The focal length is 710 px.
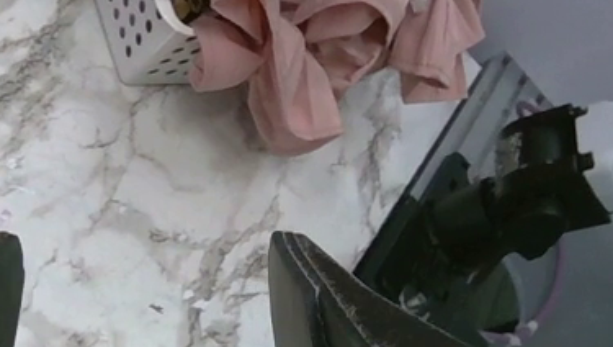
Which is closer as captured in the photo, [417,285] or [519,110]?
[417,285]

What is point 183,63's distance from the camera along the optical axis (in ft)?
1.547

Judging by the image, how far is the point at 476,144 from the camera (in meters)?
0.744

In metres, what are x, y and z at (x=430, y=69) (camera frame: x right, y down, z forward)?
(0.078, -0.068, 0.480)

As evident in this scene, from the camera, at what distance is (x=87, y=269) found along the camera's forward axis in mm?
402

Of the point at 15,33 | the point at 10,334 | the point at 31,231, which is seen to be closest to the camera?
the point at 10,334

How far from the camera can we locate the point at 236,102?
1.779ft

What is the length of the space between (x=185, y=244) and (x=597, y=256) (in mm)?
514

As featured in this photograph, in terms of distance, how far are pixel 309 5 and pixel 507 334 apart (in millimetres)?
351

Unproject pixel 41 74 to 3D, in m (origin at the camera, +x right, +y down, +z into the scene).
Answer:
(-0.171, -0.064, 0.435)

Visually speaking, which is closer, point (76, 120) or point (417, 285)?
point (76, 120)

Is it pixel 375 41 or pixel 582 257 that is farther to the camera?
pixel 582 257

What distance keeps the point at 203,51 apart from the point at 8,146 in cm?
12.9

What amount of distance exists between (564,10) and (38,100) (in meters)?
0.594

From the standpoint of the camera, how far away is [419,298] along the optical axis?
1.881ft

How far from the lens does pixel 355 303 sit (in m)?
0.104

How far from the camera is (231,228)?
487 mm

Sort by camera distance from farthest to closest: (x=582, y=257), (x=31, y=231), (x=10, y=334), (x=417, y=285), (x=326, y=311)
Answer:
(x=582, y=257) > (x=417, y=285) > (x=31, y=231) > (x=10, y=334) > (x=326, y=311)

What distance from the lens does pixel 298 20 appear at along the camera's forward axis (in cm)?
44.6

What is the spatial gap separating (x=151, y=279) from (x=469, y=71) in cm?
49.0

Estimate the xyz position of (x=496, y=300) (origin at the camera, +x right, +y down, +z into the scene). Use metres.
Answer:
(0.159, 0.109, 0.649)

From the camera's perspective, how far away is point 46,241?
1.281 ft

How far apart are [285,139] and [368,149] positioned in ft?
0.585
